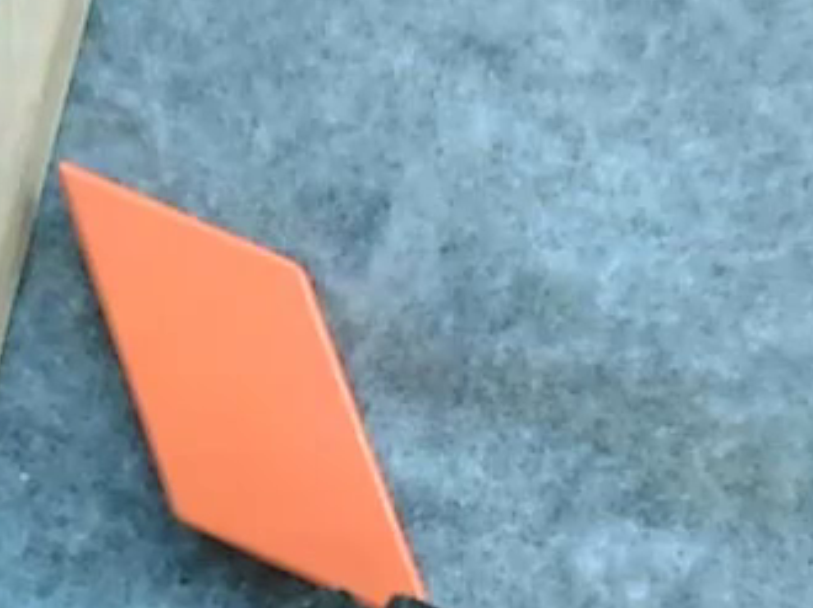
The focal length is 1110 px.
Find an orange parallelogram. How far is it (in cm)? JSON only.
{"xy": [264, 461], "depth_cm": 13.4}
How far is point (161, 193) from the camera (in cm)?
15.0
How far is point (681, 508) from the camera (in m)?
0.15
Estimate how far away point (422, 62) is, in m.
0.16
